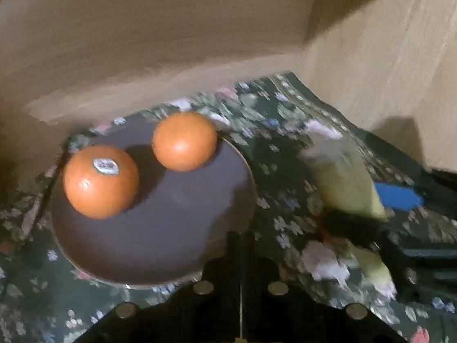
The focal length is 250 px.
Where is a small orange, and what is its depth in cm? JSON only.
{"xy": [184, 142], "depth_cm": 22.0}
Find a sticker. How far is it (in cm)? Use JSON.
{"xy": [107, 166], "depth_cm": 17.2}
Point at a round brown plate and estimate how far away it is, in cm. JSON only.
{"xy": [177, 223], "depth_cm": 21.0}
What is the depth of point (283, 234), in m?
0.22
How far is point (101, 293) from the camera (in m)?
0.16
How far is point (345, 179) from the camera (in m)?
0.14
